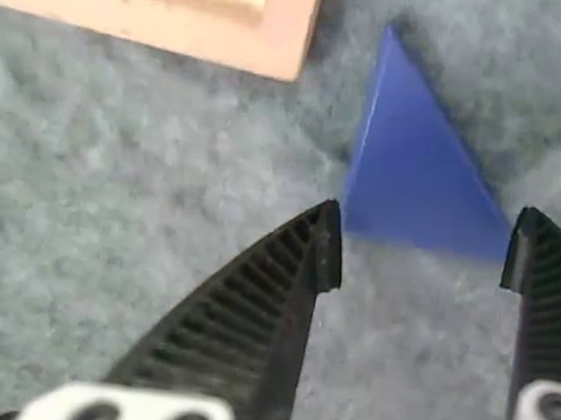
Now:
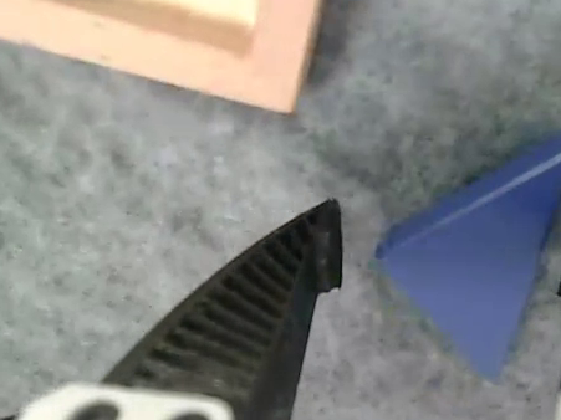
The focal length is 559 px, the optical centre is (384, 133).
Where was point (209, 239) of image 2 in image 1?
[210, 216]
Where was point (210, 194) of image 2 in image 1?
[213, 170]
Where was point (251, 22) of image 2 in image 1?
[262, 0]
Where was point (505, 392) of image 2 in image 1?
[490, 364]
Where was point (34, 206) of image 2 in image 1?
[39, 187]
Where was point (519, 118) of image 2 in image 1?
[497, 89]
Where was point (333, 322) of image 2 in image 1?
[327, 298]
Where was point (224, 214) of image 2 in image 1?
[225, 190]
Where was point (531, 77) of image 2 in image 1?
[507, 51]
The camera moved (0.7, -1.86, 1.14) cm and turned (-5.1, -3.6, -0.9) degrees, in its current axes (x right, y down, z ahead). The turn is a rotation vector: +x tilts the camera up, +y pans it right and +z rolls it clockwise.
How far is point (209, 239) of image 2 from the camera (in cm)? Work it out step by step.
Same point in image 1: (210, 216)
Lens distortion: small
Without the rotation = (210, 216) rotated by (5.1, 3.6, 0.9) degrees = (248, 162)
Shift in y = 162 − 239 = -77 px
Pixels from centre = 162 − 133 = 29 px
Depth = (focal length × move down − pixels from centre × move ahead) / shift = (559 × (-1.86) − 29 × 1.14) / (-77) = (-1039.74 − 33.06) / (-77) = -1072.8 / (-77) = 13.9 cm
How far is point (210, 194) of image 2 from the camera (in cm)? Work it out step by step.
Same point in image 1: (213, 170)
Lens distortion: small
Without the rotation = (213, 170) rotated by (5.1, 3.6, 0.9) degrees = (251, 118)
Shift in y = 118 − 194 = -76 px
Pixels from centre = 118 − 133 = -15 px
Depth = (focal length × move down − pixels from centre × move ahead) / shift = (559 × (-1.86) − (-15) × 1.14) / (-76) = (-1039.74 − (-17.1)) / (-76) = -1022.64 / (-76) = 13.5 cm
